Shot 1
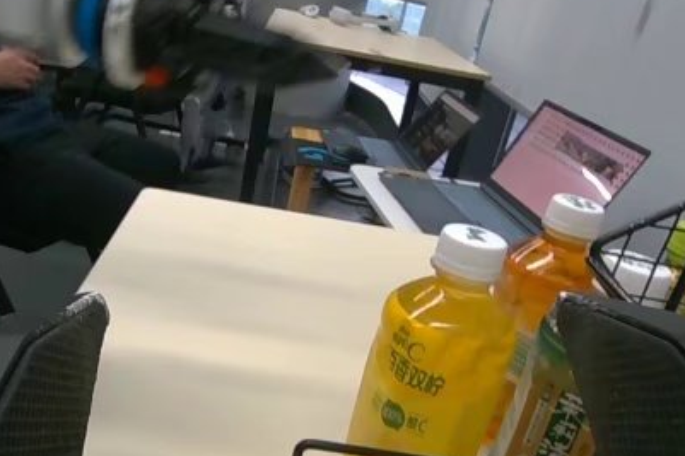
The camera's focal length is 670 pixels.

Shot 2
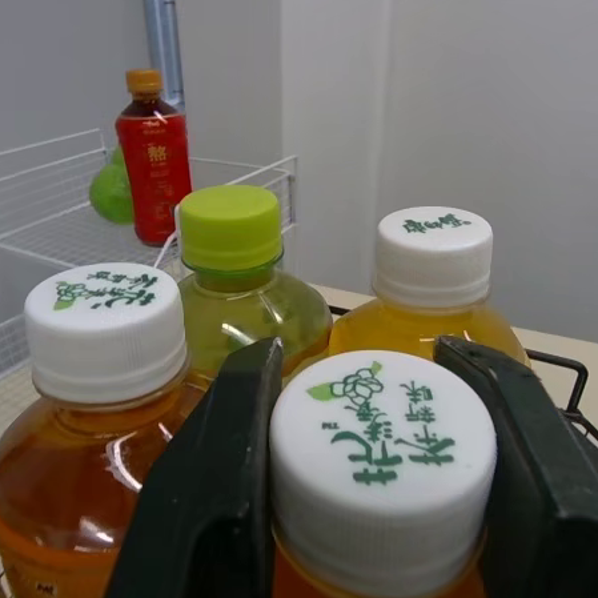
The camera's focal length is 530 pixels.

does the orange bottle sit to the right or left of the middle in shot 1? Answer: right
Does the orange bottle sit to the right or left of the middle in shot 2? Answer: left
